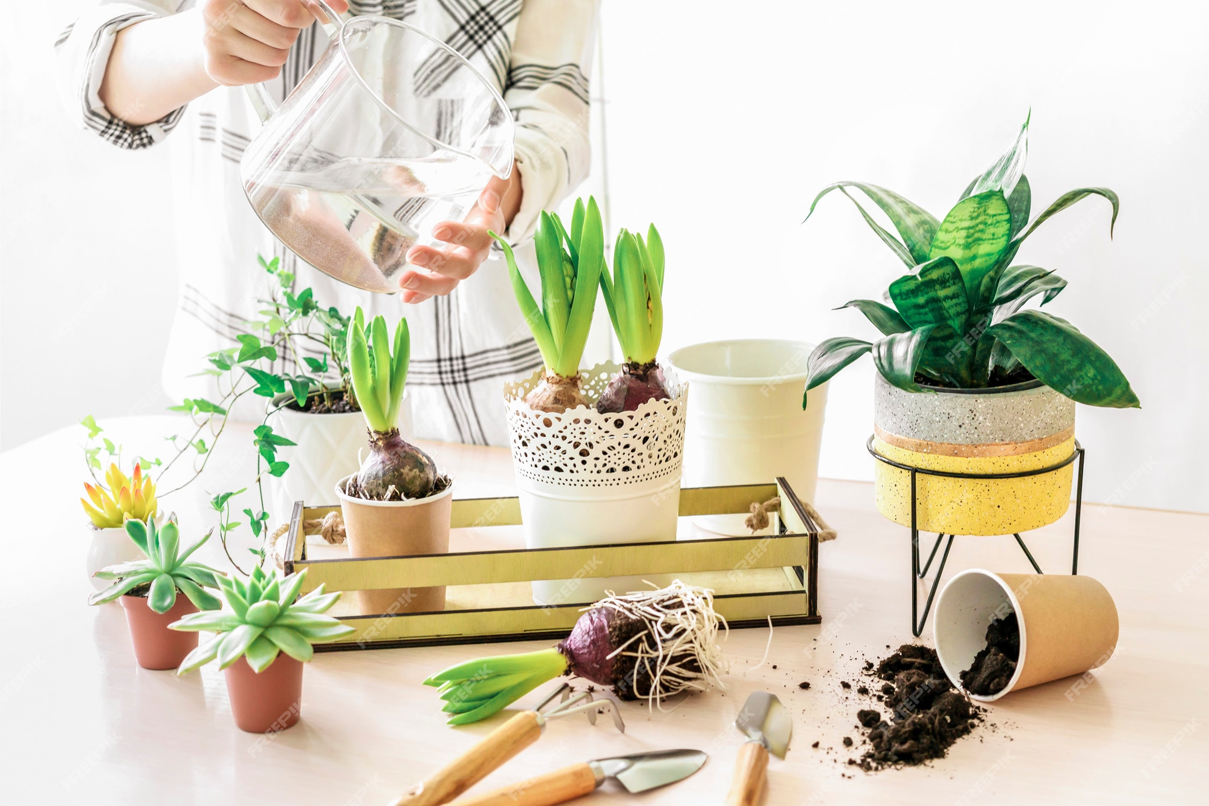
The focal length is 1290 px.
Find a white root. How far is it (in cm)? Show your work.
Position in the image: (672, 639)
Edge pixels: (647, 583), (697, 690)
Size in pixels = √((697 - 647)² + (690 - 583)²) = 118 px
True size ≈ 7.2 cm
Depth = focal length · true size / size in pixels = 1290 · 7.2 / 118 = 78.7 cm
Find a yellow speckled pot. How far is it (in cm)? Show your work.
Position in the image: (974, 450)
Edge pixels: (873, 445), (1069, 455)
Size in pixels = √((1069 - 873)² + (455 - 445)²) = 196 px
True size ≈ 12.8 cm
Depth = focal length · true size / size in pixels = 1290 · 12.8 / 196 = 84.2 cm
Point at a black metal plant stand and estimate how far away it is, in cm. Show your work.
Position in the image: (949, 543)
Edge pixels: (910, 553), (1082, 476)
Size in pixels = √((1082 - 910)² + (553 - 476)²) = 188 px
True size ≈ 12.7 cm
Depth = focal length · true size / size in pixels = 1290 · 12.7 / 188 = 87.1 cm
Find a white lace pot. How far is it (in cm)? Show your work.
Position in the image: (596, 477)
Edge pixels: (581, 600), (608, 363)
Size in pixels = √((608 - 581)² + (600 - 363)²) = 239 px
True size ≈ 16.2 cm
Depth = focal length · true size / size in pixels = 1290 · 16.2 / 239 = 87.4 cm
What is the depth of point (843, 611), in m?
0.906
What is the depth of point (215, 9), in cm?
85.6
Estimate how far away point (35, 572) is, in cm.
98.2
